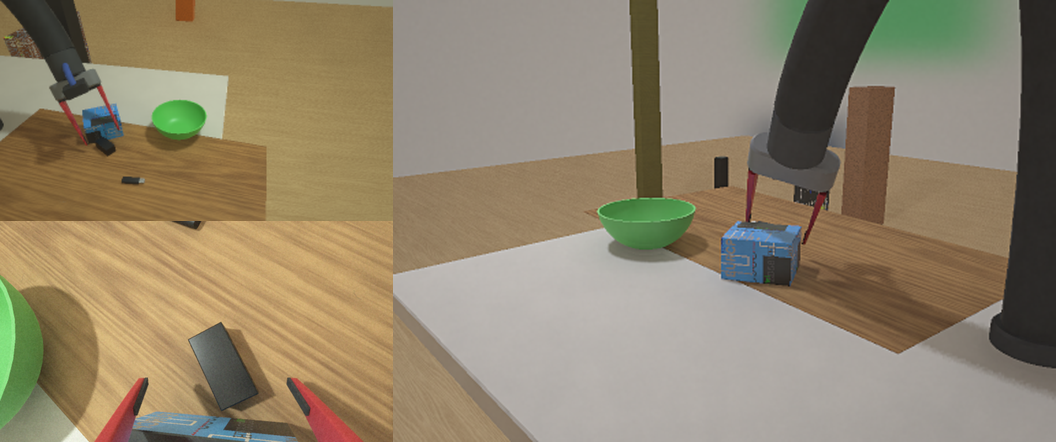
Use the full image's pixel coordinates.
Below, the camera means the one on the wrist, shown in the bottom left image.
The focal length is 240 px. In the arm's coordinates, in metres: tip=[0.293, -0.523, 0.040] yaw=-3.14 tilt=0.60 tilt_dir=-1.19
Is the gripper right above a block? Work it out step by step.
Block: pixel (223, 366)
Where the gripper would land if it went straight down: (220, 380)
Error right in the image ≈ 0.002 m
Error up in the image ≈ 0.008 m
Image right, in the arm's axes = (cos(yaw), sin(yaw)) = (cos(-3.14), sin(-3.14)) = (-1.000, -0.002)
Image up, in the arm's axes = (-sin(yaw), cos(yaw)) = (0.002, -1.000)
Move = error right × image right + error up × image up = 0.002 × (-1.000, -0.002) + 0.008 × (0.002, -1.000) = (-0.002, -0.008) m
Goal = tip + move = (0.293, -0.523) + (-0.002, -0.008) = (0.291, -0.531) m
Length of the move = √((-0.002)² + (-0.008)²) = 0.008 m
Lined up (within 0.02 m)? 0.008 < 0.02, so yes
